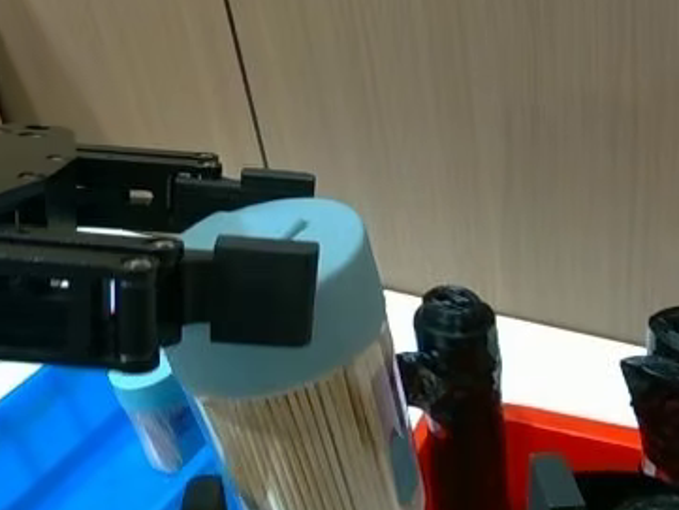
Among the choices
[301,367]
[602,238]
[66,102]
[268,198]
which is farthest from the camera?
[66,102]

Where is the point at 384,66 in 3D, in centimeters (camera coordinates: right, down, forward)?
(3.4, -14.1, 55.6)

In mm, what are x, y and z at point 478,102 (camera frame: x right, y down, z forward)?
(99, -109, 526)

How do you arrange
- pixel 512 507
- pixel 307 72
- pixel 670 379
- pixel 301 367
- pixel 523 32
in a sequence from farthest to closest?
1. pixel 307 72
2. pixel 523 32
3. pixel 512 507
4. pixel 670 379
5. pixel 301 367

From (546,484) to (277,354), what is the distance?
0.199ft

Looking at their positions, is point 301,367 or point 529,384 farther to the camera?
point 529,384

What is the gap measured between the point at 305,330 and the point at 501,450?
11.16 inches

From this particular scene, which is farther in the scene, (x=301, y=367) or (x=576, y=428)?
(x=576, y=428)

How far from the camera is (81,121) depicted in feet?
2.65

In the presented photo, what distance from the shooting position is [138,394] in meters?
0.48

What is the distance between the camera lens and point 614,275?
0.54 metres

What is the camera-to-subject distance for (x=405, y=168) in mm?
594

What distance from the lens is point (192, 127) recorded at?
0.71 m

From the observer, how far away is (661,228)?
496mm

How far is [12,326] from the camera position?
119 mm

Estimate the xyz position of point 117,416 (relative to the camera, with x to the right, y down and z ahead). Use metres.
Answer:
(-0.171, 0.125, 0.576)

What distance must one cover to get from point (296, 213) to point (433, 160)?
418 mm

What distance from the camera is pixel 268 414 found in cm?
15.3

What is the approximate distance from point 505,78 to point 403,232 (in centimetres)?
17.2

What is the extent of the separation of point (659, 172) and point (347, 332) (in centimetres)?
39.2

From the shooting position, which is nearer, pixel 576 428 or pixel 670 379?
pixel 670 379

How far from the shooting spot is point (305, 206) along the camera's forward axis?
0.571ft

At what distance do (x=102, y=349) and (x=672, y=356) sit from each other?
0.26 m
